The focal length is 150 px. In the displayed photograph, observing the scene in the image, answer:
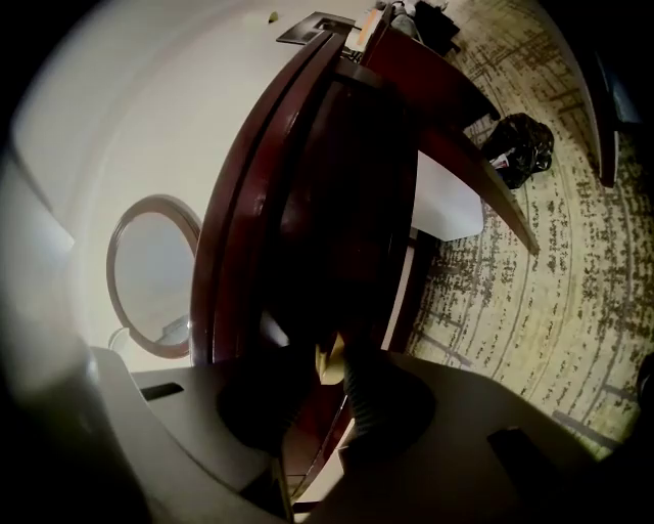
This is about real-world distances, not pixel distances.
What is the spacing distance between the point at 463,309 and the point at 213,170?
1230 millimetres

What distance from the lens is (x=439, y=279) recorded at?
0.674 meters

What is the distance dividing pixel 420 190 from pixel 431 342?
2.224 feet

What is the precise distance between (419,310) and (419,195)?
608 mm

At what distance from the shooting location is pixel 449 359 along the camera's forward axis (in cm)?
50.0

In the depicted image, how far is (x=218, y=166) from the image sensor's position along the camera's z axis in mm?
520

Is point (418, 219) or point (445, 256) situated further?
point (445, 256)

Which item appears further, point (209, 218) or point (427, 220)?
point (427, 220)

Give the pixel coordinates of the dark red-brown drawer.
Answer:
(336, 204)

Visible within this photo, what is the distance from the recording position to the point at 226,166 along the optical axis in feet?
0.202

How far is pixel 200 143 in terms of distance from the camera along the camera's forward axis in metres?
0.487

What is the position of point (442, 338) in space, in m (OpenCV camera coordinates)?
(0.540, 0.329, 0.569)

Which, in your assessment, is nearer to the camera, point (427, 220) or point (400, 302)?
point (427, 220)

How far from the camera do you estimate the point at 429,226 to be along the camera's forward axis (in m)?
0.599

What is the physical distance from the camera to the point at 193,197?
51.6 cm

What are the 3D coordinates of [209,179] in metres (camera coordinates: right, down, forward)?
(-0.494, -0.372, 0.521)

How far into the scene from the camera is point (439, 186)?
0.385 metres

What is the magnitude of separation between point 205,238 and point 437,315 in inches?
34.31
